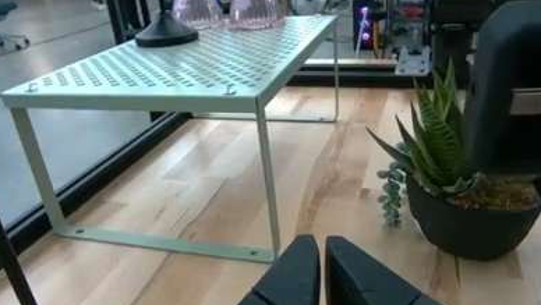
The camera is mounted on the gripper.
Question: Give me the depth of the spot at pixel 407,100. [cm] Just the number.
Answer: 67.9

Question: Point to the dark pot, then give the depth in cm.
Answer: 460,192, 33.2 centimetres

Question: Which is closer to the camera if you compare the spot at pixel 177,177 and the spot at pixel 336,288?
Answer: spot at pixel 336,288

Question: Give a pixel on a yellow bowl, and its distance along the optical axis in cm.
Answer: not in the image

